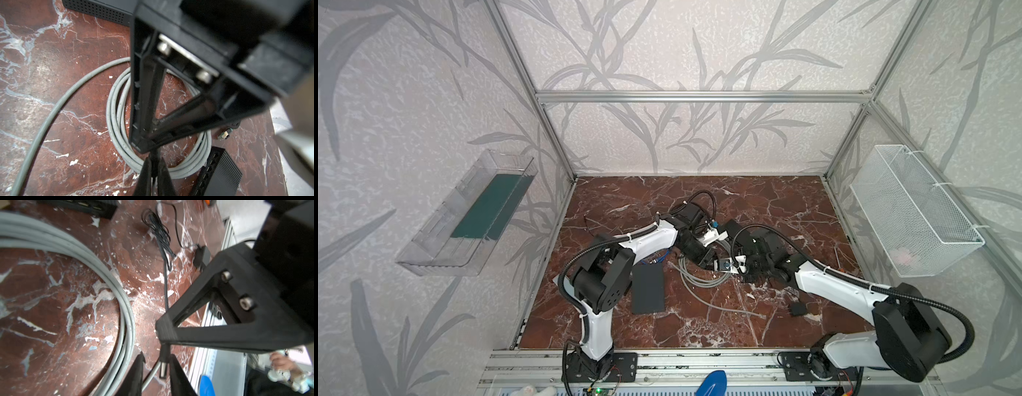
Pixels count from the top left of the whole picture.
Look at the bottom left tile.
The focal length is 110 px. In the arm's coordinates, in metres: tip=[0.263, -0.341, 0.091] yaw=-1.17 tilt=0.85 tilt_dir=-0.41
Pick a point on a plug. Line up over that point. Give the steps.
Plug: at (163, 367)
Going straight down, the gripper lands at: (155, 361)
Offset right in the picture ≈ -0.002 m
Offset up in the picture ≈ 0.001 m
Picture right, in the arm's axes = (cos(yaw), sin(yaw)) = (cos(-1.17), sin(-1.17)) = (0.390, -0.921)
Picture up, in the arm's axes = (-sin(yaw), cos(yaw)) = (0.921, 0.390)
Move = offset right · picture right + offset up · picture up = -0.002 · (0.390, -0.921) + 0.001 · (0.921, 0.390) = (0.000, 0.002) m
Target = tip + move = (0.263, -0.341) + (0.000, 0.002) = (0.263, -0.339) m
Length of the move = √(0.000² + 0.002²) = 0.002 m
Lined up before moving (within 0.02 m)? 0.002 < 0.02, so yes
